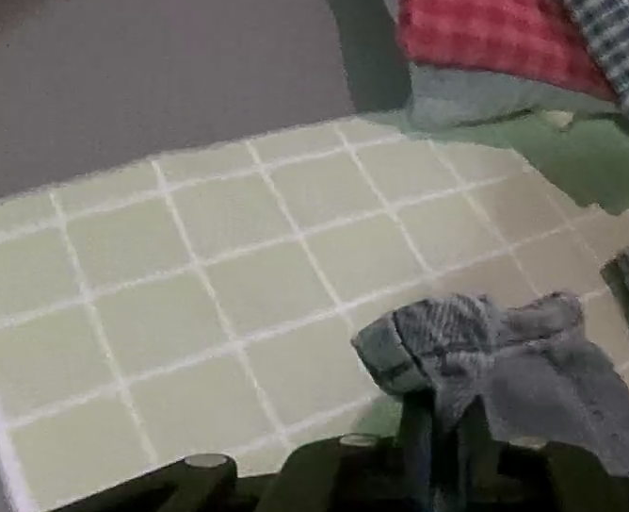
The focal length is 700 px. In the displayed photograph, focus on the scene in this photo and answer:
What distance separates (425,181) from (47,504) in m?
0.230

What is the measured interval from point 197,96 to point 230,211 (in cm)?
7.0

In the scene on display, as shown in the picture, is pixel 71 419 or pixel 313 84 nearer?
pixel 71 419

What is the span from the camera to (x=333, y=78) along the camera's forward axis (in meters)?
0.371

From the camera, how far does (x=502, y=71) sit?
33.5 centimetres

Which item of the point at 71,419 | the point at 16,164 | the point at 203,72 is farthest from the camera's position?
the point at 203,72

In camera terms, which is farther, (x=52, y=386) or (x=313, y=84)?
(x=313, y=84)

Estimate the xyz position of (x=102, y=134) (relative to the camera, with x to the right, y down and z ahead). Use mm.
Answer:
(-100, -55, 315)

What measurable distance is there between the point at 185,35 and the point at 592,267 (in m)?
0.250

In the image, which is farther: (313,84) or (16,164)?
(313,84)

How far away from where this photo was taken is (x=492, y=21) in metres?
0.321

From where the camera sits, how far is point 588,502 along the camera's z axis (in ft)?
0.263

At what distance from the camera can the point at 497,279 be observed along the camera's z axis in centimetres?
32.4

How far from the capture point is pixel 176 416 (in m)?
0.254

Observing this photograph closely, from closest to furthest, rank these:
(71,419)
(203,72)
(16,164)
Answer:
(71,419) → (16,164) → (203,72)

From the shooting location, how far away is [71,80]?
327 mm

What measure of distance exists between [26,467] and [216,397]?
0.077 m

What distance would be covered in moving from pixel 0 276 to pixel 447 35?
0.754 ft

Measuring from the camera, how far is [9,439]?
23.4cm

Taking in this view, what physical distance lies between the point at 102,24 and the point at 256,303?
18.0 cm

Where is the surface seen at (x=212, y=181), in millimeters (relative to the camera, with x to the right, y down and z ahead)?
(-47, -33, 315)

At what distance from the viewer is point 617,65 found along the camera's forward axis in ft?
1.038

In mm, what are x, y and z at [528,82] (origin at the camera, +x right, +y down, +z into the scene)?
(110, -91, 347)
